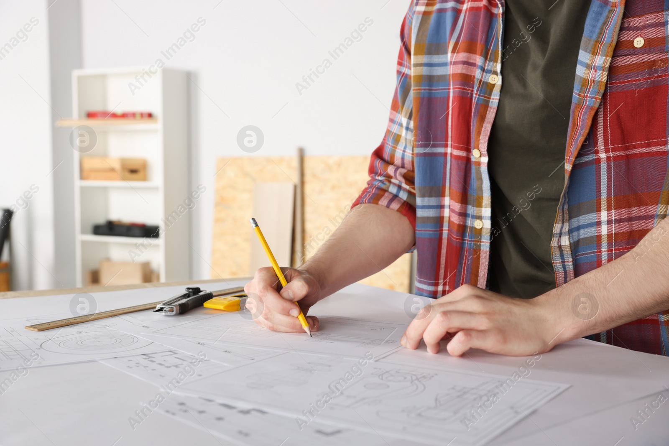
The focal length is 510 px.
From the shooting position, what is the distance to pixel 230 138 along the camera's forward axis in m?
3.71

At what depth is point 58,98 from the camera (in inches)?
171

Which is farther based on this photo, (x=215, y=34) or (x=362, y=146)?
(x=215, y=34)

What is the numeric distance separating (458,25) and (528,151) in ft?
1.27

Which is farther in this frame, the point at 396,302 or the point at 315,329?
the point at 396,302

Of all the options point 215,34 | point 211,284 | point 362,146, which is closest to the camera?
point 211,284

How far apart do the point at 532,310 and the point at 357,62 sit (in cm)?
258

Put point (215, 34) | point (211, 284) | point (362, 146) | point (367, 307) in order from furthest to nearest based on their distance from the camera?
point (215, 34), point (362, 146), point (211, 284), point (367, 307)

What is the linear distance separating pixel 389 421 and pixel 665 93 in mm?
835

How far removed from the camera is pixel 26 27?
14.0 ft

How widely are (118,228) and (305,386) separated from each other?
372 cm

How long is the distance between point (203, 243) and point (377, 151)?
2.79 metres

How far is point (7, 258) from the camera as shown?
4.43 metres

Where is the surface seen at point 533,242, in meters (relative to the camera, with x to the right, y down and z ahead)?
(0.44, 0.04, 1.13)

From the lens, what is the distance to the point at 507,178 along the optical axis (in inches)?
46.0

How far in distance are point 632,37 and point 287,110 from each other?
8.68ft

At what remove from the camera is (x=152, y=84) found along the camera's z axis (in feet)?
13.3

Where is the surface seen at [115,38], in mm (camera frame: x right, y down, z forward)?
(-1869, -1575, 4320)

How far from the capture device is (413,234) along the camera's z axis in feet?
4.36

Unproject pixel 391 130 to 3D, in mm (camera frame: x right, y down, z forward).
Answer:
(158, -255, 1393)

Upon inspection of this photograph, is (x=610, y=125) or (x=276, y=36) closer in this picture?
(x=610, y=125)

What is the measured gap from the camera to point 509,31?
119 centimetres

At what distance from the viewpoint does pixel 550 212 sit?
109 centimetres
